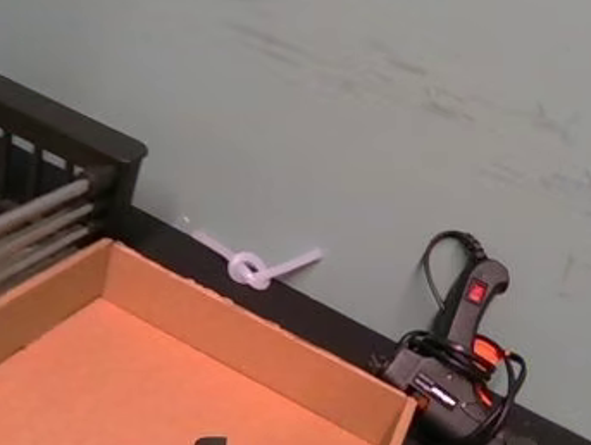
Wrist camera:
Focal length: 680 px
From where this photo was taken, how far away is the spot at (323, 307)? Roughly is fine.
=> Roughly 48cm.
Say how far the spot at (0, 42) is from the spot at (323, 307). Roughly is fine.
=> Close to 32cm.
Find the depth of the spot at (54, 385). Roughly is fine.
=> 34cm, roughly.
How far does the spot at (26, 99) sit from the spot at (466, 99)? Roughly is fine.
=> About 26cm apart.
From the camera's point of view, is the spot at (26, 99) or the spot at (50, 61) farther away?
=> The spot at (50, 61) is further.
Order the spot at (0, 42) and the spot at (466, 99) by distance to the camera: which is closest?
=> The spot at (466, 99) is closest.
